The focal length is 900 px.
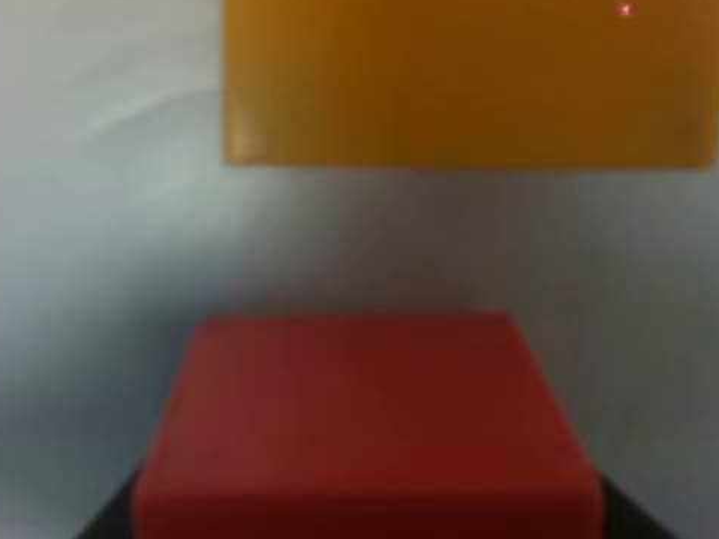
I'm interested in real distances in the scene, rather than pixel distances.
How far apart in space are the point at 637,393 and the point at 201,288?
5.9 cm

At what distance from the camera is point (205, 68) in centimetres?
11.2

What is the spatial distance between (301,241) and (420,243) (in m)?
0.015

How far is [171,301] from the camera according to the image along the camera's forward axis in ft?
0.391

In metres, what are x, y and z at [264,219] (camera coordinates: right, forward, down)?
(-0.012, 0.117, -0.007)

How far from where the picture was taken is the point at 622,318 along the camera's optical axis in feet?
0.391

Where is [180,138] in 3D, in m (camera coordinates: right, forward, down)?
(-0.023, 0.114, -0.017)

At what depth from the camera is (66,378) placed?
12.1cm

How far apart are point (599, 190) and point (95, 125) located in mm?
64

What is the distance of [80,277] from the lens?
0.388ft

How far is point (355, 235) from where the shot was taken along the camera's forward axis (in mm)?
117

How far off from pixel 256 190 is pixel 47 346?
0.118 ft

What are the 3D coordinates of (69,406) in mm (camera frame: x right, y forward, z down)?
(-40, 122, 19)

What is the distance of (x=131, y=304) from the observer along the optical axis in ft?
0.391

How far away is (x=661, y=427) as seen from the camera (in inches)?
4.81

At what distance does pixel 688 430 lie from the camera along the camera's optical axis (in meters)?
0.122

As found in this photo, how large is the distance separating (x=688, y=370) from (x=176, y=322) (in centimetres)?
6.7

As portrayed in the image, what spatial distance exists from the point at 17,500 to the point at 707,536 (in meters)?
0.082
